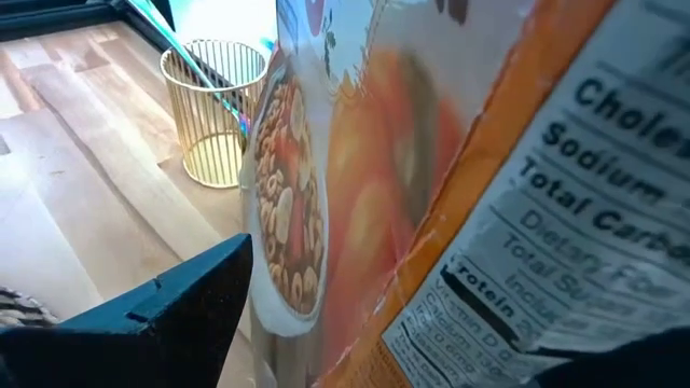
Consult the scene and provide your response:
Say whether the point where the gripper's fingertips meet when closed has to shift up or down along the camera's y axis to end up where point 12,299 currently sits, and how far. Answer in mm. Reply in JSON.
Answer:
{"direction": "down", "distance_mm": 51}

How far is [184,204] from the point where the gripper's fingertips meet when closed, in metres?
0.240

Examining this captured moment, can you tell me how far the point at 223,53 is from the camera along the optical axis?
0.288 m

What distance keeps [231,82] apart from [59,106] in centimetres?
21.5

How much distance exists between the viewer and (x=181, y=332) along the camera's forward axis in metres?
0.066

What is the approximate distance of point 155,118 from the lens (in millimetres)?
367

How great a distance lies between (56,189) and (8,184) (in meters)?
0.038

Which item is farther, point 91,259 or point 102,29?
point 102,29

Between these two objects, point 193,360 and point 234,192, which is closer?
point 193,360

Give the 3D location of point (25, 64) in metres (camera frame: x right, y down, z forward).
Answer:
(-0.371, -0.152, 0.400)

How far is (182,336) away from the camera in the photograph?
0.217ft

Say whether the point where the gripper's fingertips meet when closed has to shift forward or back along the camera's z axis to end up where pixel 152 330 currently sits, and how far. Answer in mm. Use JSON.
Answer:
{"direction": "back", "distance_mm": 52}

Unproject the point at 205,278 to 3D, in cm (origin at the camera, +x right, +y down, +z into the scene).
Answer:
(-3.0, 1.8, 7.5)

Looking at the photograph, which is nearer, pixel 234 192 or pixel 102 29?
pixel 234 192

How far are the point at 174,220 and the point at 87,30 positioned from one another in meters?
0.372

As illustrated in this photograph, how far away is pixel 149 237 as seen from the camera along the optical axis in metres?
0.273

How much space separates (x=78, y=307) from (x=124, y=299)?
8.79 inches

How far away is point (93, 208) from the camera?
0.284 metres

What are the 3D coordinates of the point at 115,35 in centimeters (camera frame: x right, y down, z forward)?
(-31.1, -21.9, 47.0)

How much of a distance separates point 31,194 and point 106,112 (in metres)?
0.117

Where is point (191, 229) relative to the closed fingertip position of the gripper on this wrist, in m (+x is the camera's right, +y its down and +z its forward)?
(-0.135, 0.010, 0.174)

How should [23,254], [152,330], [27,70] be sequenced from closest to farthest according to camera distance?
[152,330] < [23,254] < [27,70]

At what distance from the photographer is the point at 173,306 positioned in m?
0.063

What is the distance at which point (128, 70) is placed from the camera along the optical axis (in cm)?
41.8

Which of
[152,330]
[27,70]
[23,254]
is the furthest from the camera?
[27,70]

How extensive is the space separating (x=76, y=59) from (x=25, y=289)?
31.6 cm

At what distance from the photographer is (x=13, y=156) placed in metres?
0.308
